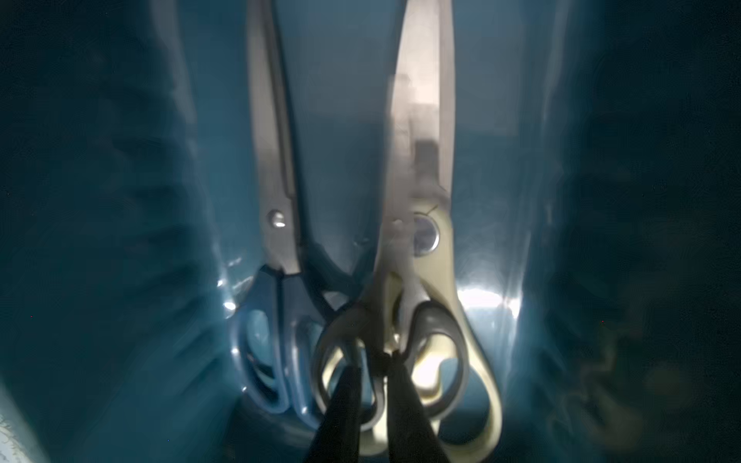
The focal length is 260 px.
**Work out whether, in its camera frame, the gripper shifts up or down to point straight at the storage box near (337, 139). Return JSON.**
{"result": "up"}

**For alignment with the storage box near (337, 139), would you move the gripper left or right? Return JSON.**
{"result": "left"}

**How far forward of the tool tip is the storage box near (337, 139), along the tool axis? Give it in m. Return JSON.**
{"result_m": 0.038}

